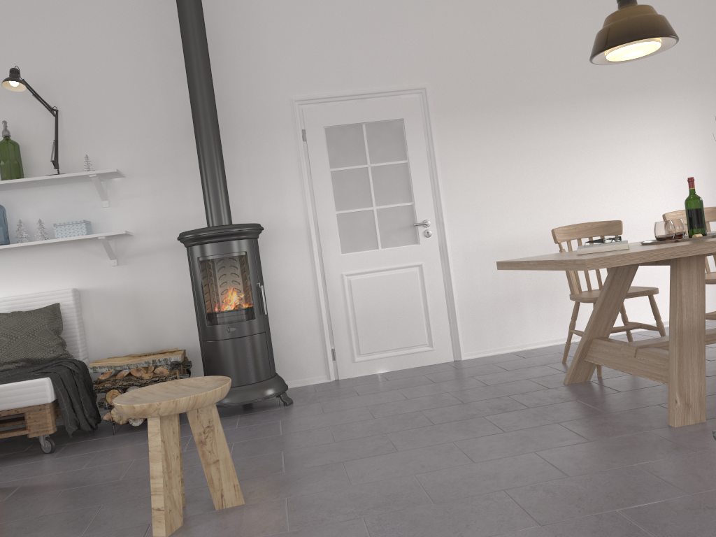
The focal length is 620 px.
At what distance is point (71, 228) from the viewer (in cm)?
410

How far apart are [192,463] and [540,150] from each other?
3373 mm

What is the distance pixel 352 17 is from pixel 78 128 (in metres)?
2.10

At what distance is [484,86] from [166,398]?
11.4ft

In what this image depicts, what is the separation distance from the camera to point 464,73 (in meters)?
4.68

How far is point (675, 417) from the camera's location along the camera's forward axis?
260 centimetres

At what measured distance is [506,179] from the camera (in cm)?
472

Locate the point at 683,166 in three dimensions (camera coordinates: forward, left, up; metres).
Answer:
(4.94, -2.59, 0.82)

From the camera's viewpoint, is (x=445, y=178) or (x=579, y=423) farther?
(x=445, y=178)

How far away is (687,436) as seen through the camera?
246 centimetres

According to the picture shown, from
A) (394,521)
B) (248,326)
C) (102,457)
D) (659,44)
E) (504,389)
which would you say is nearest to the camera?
(394,521)

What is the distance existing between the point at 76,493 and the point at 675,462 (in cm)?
247

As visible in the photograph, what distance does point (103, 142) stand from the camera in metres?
4.31

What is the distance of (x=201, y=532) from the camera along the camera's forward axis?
2.16 meters

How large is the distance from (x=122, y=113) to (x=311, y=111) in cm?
132

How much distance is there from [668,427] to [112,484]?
2.45 meters

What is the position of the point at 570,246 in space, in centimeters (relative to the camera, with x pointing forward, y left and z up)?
(407, -140, 14)

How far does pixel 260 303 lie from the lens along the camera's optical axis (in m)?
3.98

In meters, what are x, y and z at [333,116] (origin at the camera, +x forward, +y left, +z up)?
(4.55, 0.18, 1.11)

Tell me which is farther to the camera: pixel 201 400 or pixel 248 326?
pixel 248 326

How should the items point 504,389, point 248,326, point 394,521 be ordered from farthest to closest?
point 248,326 → point 504,389 → point 394,521

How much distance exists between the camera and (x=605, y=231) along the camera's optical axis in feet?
13.3

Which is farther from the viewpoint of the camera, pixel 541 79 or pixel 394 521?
pixel 541 79
